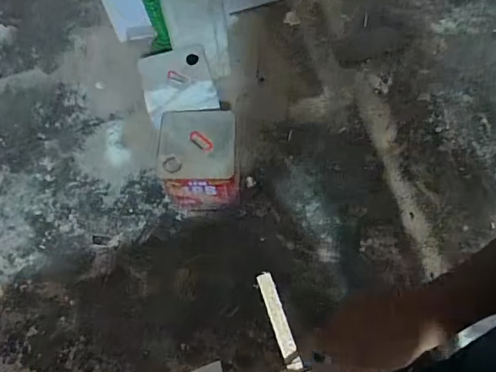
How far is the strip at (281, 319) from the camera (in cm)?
55.5
